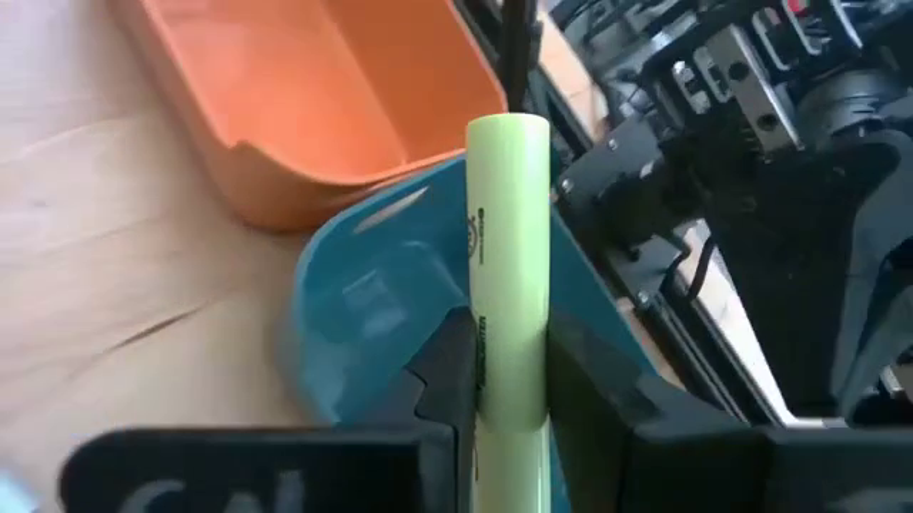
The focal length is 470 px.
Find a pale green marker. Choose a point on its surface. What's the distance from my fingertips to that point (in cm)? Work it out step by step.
Where the fingertips would meet: pixel (503, 336), depth ≈ 10.9 cm
Pale green marker: pixel (508, 141), depth ≈ 9.2 cm
Forward = object depth - fingertip depth = 9.2 - 10.9 = -1.7 cm
Right of the fingertips ≈ 0.0 cm
Down from the fingertips ≈ -4.2 cm
Total distance = √(forward² + right² + down²) = √((-1.7)² + 0.0² + (-4.2)²) = 4.5 cm
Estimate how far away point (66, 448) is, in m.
0.166
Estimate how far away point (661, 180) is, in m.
0.341
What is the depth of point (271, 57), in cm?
27.5
